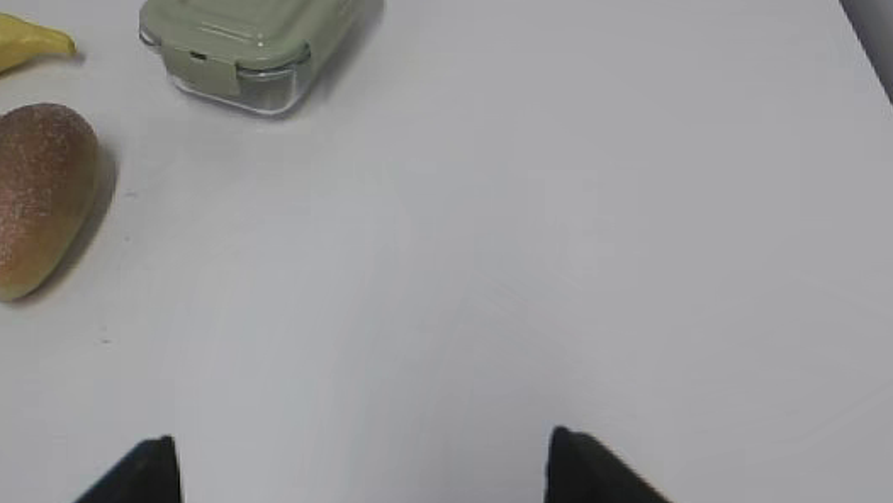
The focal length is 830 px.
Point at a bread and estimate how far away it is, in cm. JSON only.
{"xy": [19, 186], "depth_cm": 38.5}
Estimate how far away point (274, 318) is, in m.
0.408
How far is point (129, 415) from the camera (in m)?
0.379
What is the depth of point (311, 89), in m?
0.505
